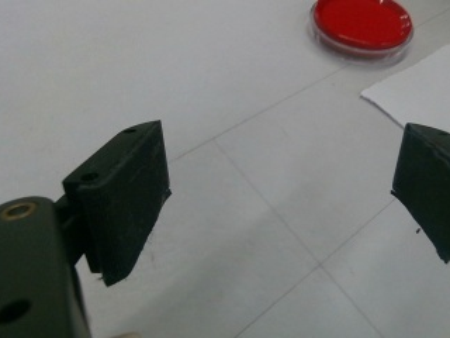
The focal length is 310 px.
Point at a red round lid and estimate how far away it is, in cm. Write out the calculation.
Location: (366, 24)
Endpoints: (317, 25), (411, 25)
Size in the image = 411 - 317 = 94 px
Actual size ~ 7.4 cm
Distance = focal length * actual size / size in the image = 310 * 7.4 / 94 = 24.4 cm
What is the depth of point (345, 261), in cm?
14.7
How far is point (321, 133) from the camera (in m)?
0.19
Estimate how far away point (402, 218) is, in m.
0.16
